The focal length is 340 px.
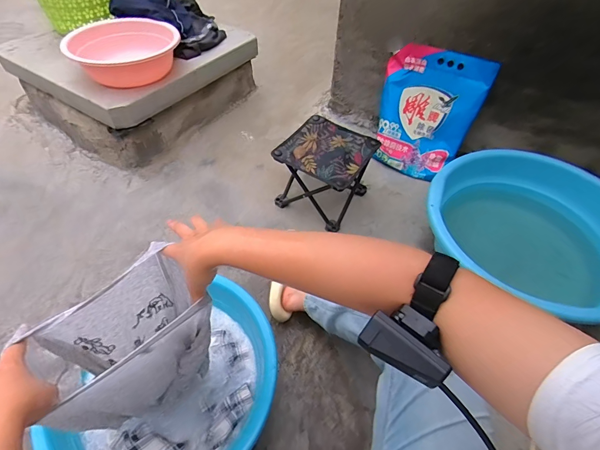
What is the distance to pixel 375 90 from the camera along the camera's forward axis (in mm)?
1368

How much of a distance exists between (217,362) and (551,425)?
70.3 centimetres

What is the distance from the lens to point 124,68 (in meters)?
1.166

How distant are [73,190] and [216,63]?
0.697 m

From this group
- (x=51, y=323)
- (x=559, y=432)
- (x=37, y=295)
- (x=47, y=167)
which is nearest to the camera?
(x=559, y=432)

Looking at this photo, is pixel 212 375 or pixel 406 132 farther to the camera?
pixel 406 132

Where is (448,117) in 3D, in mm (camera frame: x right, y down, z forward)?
(536, -388, 1242)

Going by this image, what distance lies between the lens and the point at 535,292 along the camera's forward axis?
4.170 ft

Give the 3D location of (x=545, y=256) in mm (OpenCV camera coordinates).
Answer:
(857, 110, 1203)

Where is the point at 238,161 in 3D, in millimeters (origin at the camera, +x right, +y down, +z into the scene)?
(-239, -247, 1345)

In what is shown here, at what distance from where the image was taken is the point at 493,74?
1118 mm

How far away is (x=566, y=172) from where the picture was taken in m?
1.071

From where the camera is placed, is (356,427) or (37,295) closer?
(356,427)

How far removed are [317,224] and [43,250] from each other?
0.869 m

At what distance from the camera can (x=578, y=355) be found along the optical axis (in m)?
0.219

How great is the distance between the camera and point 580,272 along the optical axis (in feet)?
3.716

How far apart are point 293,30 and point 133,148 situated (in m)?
1.310

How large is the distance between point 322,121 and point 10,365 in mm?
1010

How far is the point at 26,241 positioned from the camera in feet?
3.581

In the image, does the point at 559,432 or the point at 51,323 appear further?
the point at 51,323

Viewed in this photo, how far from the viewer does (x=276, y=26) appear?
6.784ft

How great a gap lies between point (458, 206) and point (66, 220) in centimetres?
137.2

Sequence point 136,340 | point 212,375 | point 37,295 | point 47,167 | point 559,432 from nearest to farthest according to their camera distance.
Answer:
1. point 559,432
2. point 136,340
3. point 212,375
4. point 37,295
5. point 47,167
